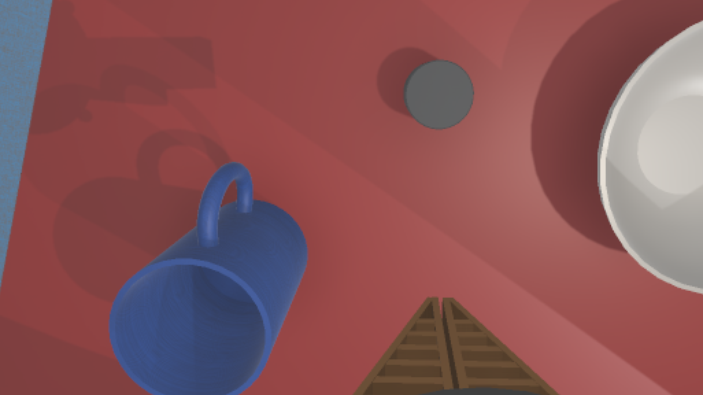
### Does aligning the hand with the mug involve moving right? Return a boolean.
False

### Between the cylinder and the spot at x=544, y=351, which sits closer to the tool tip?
cylinder

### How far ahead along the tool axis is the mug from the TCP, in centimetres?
16.0

